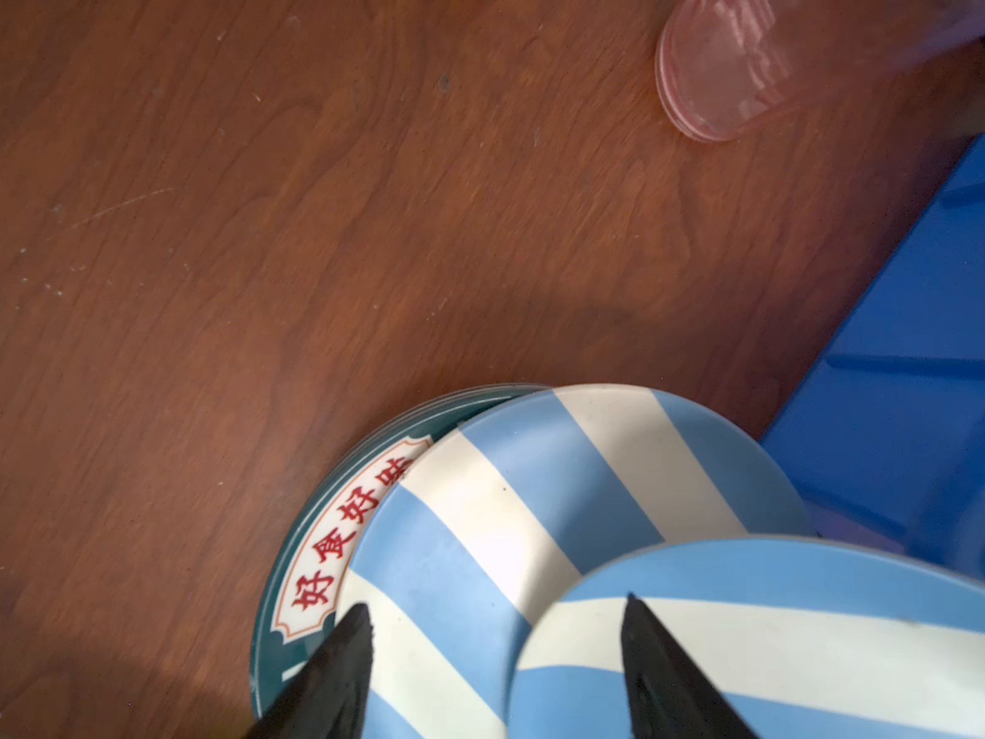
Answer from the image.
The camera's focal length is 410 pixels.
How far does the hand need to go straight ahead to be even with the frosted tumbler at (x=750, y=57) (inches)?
Approx. 4.7 in.

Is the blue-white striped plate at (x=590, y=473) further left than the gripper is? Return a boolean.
false

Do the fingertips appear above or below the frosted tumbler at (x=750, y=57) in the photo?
The fingertips appear below the frosted tumbler at (x=750, y=57) in the photo.

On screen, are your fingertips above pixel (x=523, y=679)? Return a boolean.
True.

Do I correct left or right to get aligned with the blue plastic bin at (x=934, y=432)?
Going by the photo, right.

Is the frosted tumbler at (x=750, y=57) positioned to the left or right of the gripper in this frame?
Looks like right.

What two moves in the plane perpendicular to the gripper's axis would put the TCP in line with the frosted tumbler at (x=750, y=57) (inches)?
You'd move 3.6 in to the right and 4.7 in up.

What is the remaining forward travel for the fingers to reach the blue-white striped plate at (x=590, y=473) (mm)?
68 mm along the approach axis.

